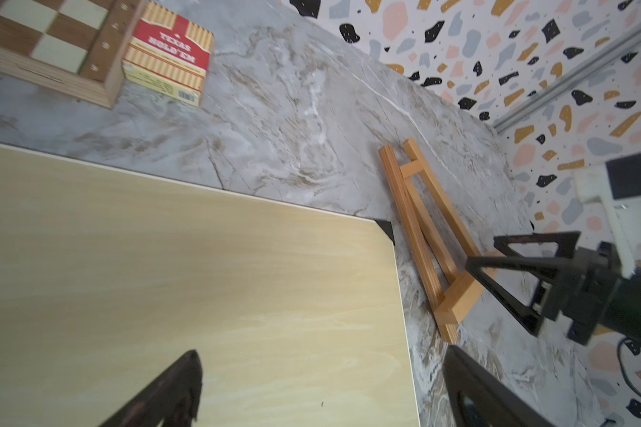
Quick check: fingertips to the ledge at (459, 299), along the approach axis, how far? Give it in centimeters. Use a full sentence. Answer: The forward distance from the fingertips along the gripper's axis to the ledge at (459, 299) is 18 cm.
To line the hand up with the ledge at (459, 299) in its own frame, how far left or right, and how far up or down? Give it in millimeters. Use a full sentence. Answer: To center the ledge at (459, 299) on the tool axis, the gripper moves 179 mm right and 141 mm down.
